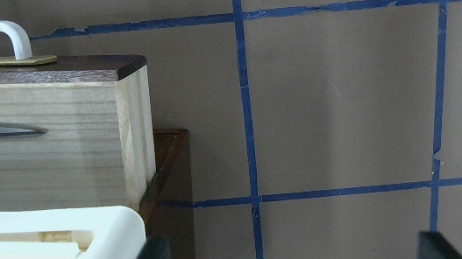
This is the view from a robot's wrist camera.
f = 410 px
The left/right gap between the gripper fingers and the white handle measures 20 cm to the left.
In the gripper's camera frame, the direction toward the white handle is up.
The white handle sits 32 cm from the camera.
